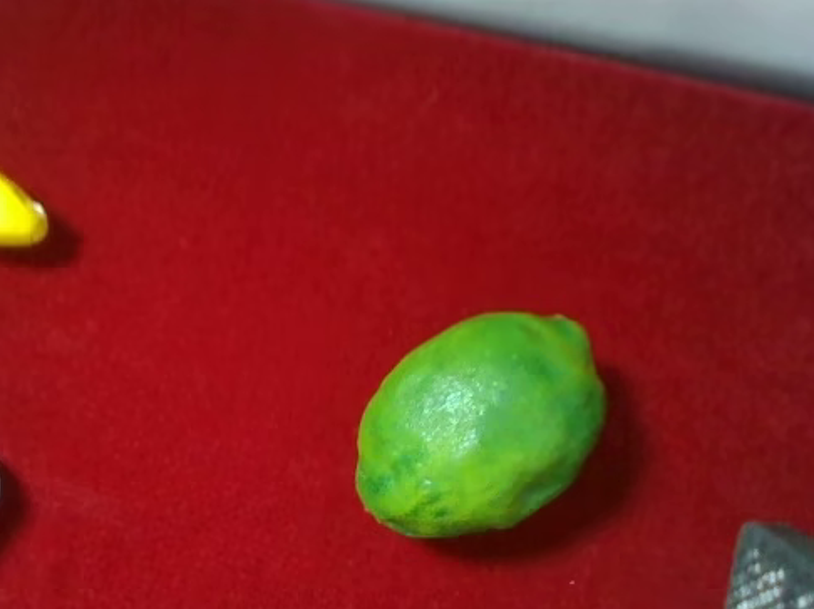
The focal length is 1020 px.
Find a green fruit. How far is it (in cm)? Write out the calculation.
Pixel: (483, 424)
Endpoints: (360, 424), (602, 424)
Apparent size = 602 - 360 = 242 px
Actual size: about 7.4 cm
Depth = focal length * actual size / apparent size = 1020 * 7.4 / 242 = 31.2 cm
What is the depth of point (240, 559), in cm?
36.0
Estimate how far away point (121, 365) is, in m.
0.383
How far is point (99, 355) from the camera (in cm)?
38.4
